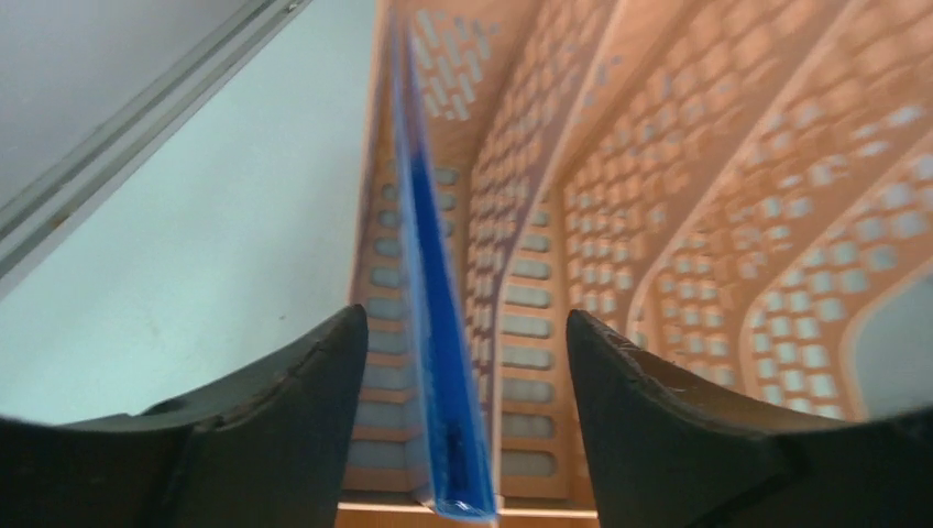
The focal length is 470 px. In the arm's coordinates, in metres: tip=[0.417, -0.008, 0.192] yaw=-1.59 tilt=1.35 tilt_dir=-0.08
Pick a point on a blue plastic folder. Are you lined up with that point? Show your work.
Blue plastic folder: pixel (448, 455)
Going straight down, the gripper lands at: (454, 334)
Error right in the image ≈ 0.001 m
Error up in the image ≈ -0.038 m
Image right, in the arm's axes = (cos(yaw), sin(yaw)) = (cos(-1.59), sin(-1.59)) = (-0.019, -1.000)
Image up, in the arm's axes = (-sin(yaw), cos(yaw)) = (1.000, -0.019)
Move = error right * image right + error up * image up = 0.001 * (-0.019, -1.000) + (-0.038) * (1.000, -0.019) = (-0.038, 0.000) m
Goal = tip + move = (0.417, -0.008) + (-0.038, 0.000) = (0.379, -0.008) m
Distance to move = sqrt((-0.038)^2 + 0.000^2) = 0.038 m
Lined up (within 0.02 m)? 0.038 >= 0.02, so no
